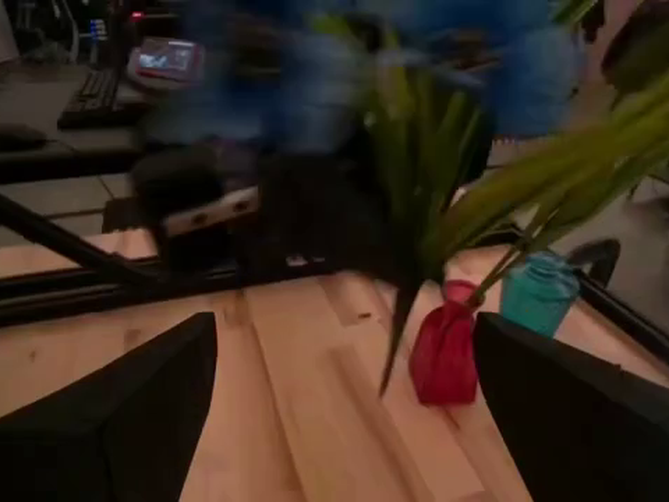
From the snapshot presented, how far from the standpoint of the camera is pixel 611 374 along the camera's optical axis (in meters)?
0.07

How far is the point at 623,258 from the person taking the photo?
2.18 m

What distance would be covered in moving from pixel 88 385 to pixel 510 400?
0.08 m

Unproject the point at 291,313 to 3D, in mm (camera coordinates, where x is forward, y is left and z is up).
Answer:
(510, 49, -70)

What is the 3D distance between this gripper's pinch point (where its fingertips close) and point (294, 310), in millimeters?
411

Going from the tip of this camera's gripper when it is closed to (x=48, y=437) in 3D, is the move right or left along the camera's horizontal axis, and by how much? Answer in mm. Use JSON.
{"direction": "left", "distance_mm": 35}

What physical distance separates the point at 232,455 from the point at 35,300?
0.30 m

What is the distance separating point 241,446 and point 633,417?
35.3 cm

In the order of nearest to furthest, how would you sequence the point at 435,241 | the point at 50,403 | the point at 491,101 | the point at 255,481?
the point at 50,403, the point at 491,101, the point at 435,241, the point at 255,481

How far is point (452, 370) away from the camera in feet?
1.31

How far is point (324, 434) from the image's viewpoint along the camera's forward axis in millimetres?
381

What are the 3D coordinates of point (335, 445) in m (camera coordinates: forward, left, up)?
(0.373, 0.000, -0.160)

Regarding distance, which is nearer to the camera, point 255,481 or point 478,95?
point 478,95

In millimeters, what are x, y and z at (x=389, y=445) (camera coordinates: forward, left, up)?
(376, -45, -160)

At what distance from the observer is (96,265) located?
47.7 centimetres

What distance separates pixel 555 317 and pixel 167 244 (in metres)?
0.39

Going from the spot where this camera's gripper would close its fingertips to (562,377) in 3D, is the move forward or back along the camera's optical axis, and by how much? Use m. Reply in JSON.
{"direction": "back", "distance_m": 0.033}

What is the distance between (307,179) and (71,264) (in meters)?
0.49

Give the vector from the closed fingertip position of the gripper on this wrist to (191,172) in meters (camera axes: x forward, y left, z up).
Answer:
(0.085, 0.066, 0.053)

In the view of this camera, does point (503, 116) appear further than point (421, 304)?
No

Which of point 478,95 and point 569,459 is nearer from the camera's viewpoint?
point 569,459

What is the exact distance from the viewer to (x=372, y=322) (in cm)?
50.2

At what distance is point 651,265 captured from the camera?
2135 mm

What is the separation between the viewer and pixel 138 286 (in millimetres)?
505

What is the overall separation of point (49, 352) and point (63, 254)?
3.97 inches

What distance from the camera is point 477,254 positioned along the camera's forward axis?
2.073ft

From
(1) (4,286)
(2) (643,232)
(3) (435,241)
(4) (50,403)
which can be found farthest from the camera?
(2) (643,232)
